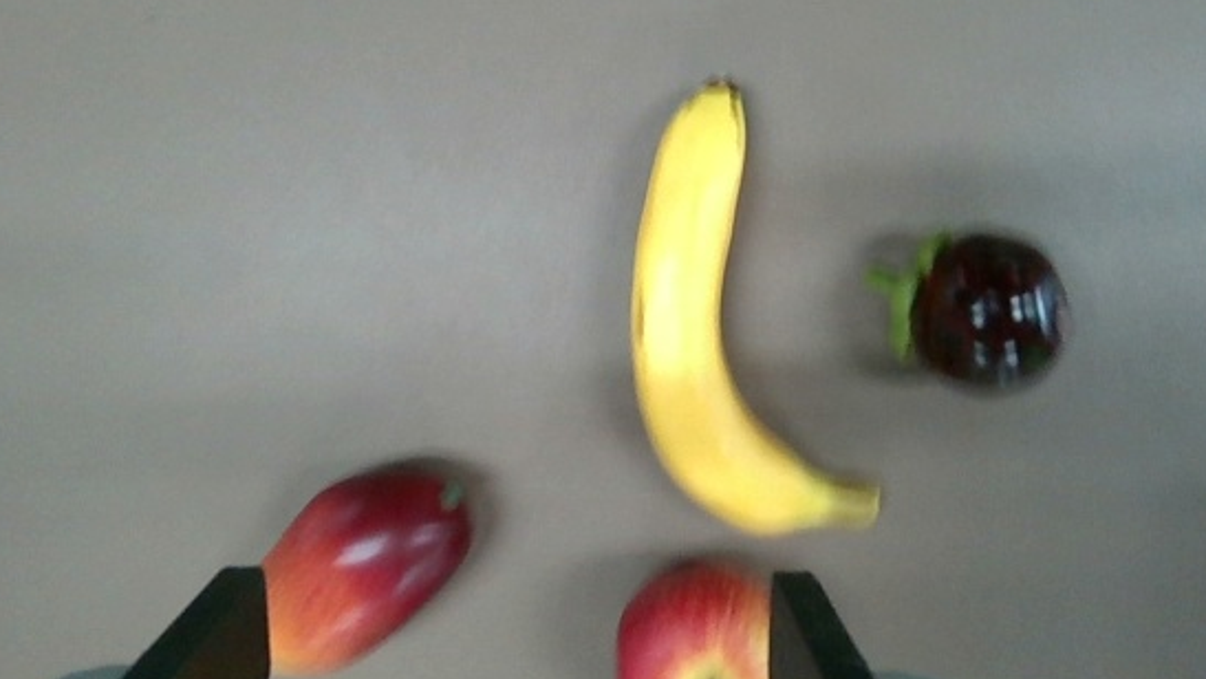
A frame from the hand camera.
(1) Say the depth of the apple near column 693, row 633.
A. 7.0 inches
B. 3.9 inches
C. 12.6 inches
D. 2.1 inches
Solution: C
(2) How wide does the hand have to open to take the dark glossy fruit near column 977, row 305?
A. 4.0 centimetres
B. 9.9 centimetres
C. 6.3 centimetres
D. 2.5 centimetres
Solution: C
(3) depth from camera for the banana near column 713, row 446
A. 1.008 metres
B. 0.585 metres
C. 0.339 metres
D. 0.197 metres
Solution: C
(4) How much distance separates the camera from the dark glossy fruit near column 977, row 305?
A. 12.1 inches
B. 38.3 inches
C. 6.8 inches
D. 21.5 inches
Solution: A
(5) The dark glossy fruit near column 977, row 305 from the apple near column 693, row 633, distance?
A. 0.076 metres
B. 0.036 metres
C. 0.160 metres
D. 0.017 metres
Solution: C
